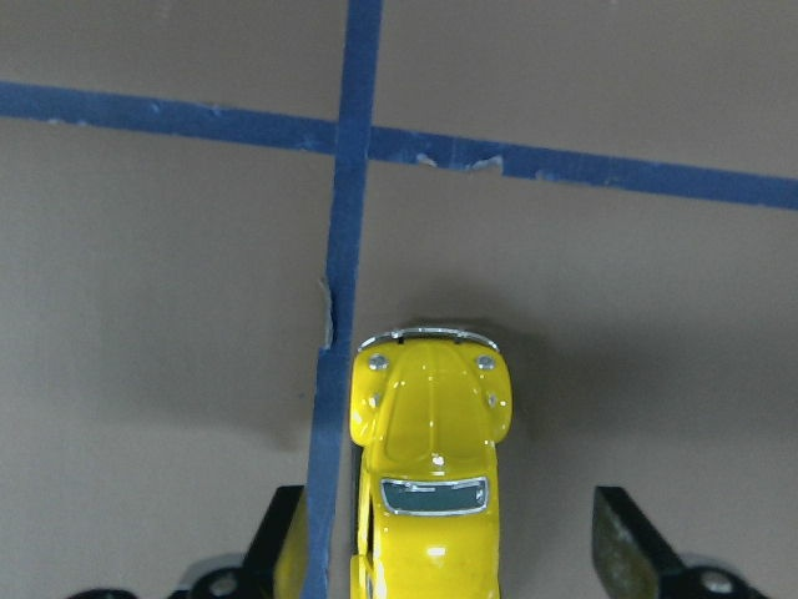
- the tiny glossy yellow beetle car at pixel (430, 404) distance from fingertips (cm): 3.0
